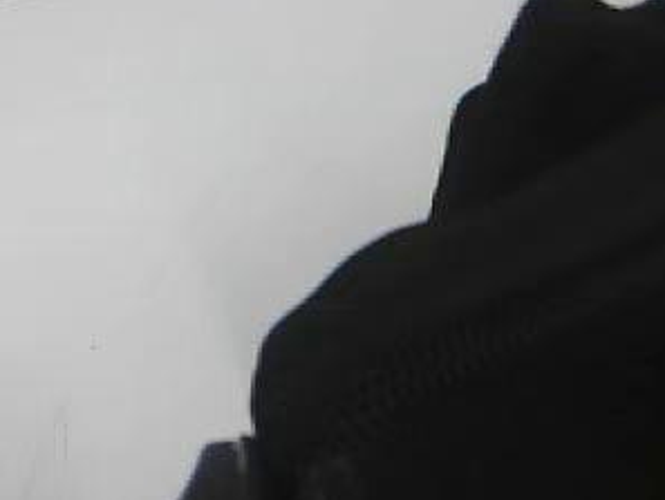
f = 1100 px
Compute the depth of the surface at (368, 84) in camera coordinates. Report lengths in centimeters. 36.7 cm.
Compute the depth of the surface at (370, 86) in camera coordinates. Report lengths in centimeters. 36.6 cm.
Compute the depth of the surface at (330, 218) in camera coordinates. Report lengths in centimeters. 32.9 cm.
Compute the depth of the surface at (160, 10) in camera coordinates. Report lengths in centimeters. 38.9 cm.
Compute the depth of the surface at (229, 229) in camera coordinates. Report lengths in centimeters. 32.4 cm.
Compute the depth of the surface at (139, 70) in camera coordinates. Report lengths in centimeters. 36.8 cm.
